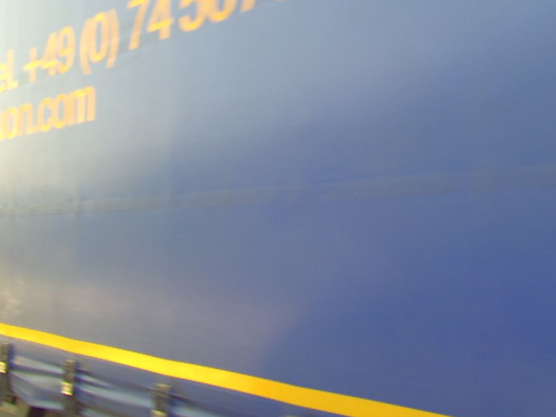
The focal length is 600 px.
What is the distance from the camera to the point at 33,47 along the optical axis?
8.94 ft

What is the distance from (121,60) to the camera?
2125 millimetres

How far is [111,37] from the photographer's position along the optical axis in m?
2.19

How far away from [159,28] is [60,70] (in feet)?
2.81

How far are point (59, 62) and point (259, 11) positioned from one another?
133 cm

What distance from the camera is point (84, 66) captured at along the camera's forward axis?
2.47m

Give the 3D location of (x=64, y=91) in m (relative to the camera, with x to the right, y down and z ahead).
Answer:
(-0.88, -0.47, 2.55)

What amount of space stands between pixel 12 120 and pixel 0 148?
0.15 metres

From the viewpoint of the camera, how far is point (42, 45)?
269 cm

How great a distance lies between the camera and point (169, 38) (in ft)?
7.00

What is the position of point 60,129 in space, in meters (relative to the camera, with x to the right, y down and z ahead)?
(-0.91, -0.32, 2.59)

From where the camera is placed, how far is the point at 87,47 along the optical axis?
240 centimetres

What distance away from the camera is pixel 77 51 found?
8.17ft

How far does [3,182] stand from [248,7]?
5.94ft

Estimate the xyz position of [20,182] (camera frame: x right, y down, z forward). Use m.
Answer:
(-1.16, -0.11, 2.79)

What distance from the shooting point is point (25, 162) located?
276 cm
